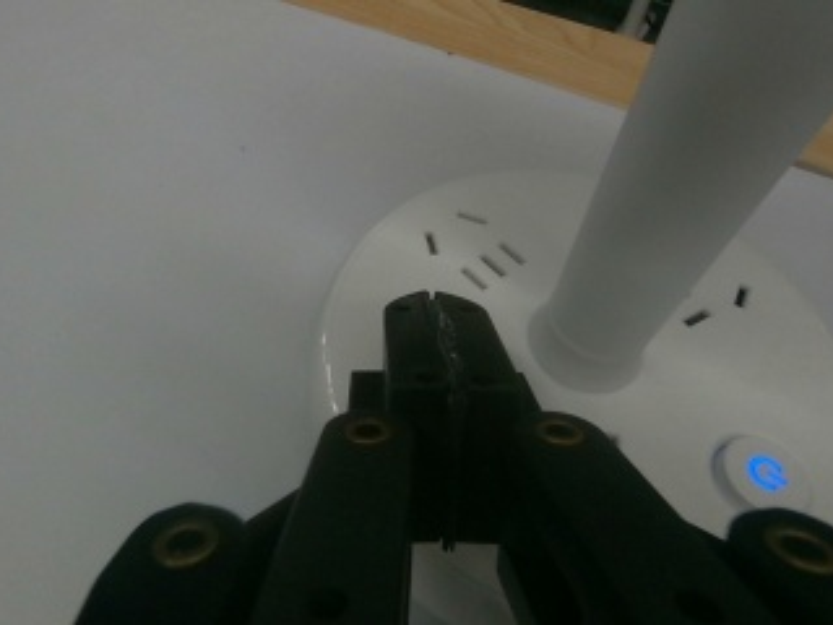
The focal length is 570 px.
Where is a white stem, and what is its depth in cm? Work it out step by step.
Pixel: (683, 183)
Edge pixels: (630, 105), (757, 204)
Apparent size = √((757 - 630)² + (204 - 105)²) = 161 px
True size ≈ 2.2 cm
Distance from the camera = focal length · true size / apparent size = 570 · 2.2 / 161 = 7.8 cm
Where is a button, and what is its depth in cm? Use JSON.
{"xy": [764, 472], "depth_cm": 10.6}
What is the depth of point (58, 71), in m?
0.227
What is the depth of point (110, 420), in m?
0.141
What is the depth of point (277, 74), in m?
0.231
